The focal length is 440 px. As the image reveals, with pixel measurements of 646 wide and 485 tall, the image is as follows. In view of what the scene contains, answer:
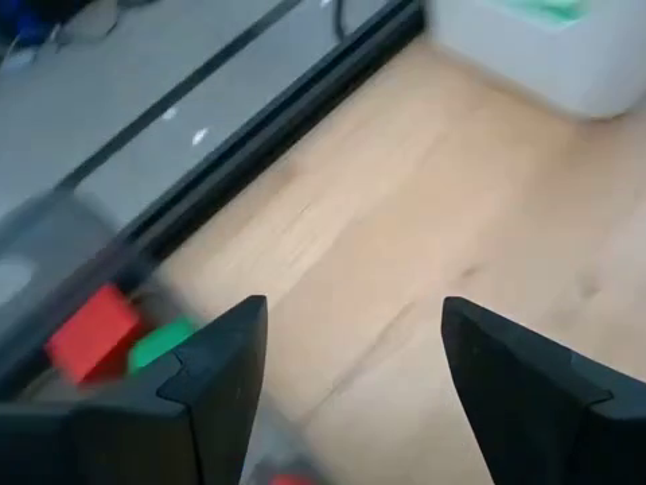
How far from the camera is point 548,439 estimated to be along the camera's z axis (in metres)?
0.067

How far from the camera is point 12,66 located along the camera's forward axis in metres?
1.789

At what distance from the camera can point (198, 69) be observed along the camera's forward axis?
156.0cm

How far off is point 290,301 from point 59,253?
105 millimetres

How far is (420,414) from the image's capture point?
0.183 meters

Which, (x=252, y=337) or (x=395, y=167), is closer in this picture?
(x=252, y=337)

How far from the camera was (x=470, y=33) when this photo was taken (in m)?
0.245

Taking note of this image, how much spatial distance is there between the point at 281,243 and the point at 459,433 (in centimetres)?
12.2

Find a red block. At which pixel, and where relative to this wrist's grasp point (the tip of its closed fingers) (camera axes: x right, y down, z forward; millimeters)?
(93, 332), offset (-115, 22, 91)

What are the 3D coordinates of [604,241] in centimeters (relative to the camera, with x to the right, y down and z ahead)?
(13.0, 0.0, 20.2)

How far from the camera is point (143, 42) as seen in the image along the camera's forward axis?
66.61 inches

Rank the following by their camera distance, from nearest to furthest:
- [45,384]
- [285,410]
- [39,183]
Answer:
[285,410], [45,384], [39,183]

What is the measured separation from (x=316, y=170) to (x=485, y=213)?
93 millimetres

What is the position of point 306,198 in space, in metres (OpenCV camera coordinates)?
(-0.009, -0.024, 0.240)

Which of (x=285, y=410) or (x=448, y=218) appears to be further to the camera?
(x=448, y=218)

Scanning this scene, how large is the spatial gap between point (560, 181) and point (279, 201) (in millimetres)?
145

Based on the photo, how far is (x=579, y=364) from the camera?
7.1 cm

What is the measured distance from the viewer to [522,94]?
0.810 feet
